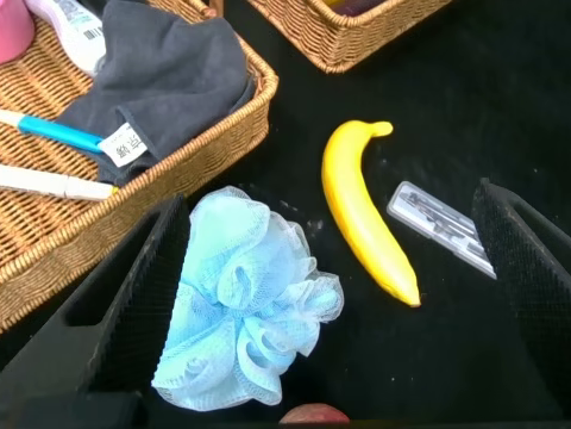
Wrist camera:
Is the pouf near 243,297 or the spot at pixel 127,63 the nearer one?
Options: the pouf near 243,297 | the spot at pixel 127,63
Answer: the pouf near 243,297
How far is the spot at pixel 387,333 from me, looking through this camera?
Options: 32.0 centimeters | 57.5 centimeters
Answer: 32.0 centimeters
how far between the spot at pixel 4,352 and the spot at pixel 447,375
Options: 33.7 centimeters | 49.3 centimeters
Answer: 33.7 centimeters
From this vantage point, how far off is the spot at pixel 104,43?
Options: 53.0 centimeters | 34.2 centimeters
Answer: 34.2 centimeters
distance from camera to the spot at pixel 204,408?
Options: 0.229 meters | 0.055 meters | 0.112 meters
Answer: 0.229 meters
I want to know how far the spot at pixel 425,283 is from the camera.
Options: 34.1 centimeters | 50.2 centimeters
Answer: 34.1 centimeters
